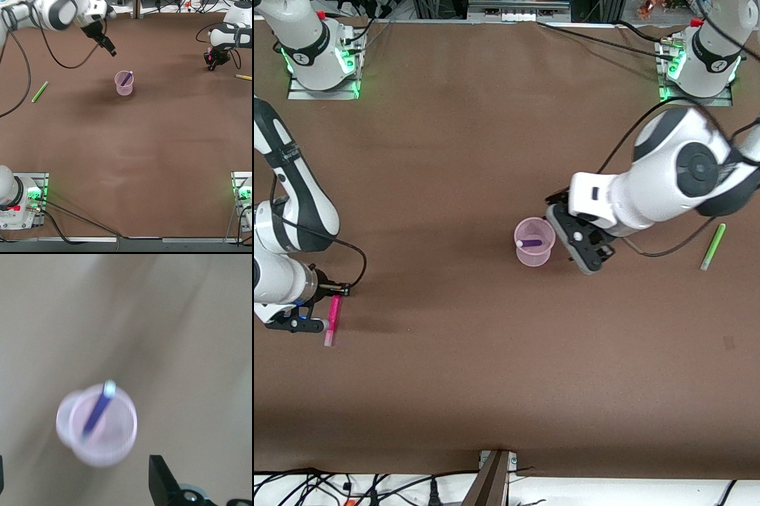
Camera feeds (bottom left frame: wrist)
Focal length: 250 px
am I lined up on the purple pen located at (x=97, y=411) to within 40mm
yes

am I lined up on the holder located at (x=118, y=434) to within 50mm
no

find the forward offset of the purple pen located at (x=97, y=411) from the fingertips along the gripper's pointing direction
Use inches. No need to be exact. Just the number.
6

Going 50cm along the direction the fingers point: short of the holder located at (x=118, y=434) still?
no

